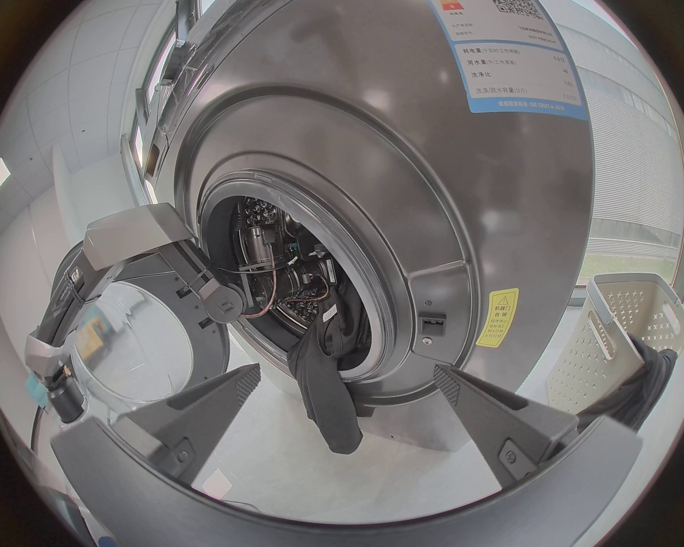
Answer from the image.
**What's farther from the viewpoint: the point at (192,338) or the point at (357,110)? Answer in a sentence.**
Comparing the point at (192,338) with the point at (357,110), the object at greater depth is the point at (192,338).

**How far away from the viewer does the point at (387,428) sit, in inches? Round it. Answer in a sentence.**
Measured from the camera, the point at (387,428) is 13 inches away.

**Find the distance between the point at (353,399) and the camera. Give it in inches. Round it. Answer in a sentence.**
The camera depth at the point at (353,399) is 12 inches.

**What's the distance from my viewpoint to the point at (336,354), in inches? Round it. Answer in a sentence.**
The point at (336,354) has a depth from the camera of 11 inches.

**Which object has the greater depth, the point at (501,378) or the point at (297,346)? Answer in a sentence.**
Depth comparison of the point at (501,378) and the point at (297,346): the farther is the point at (297,346).

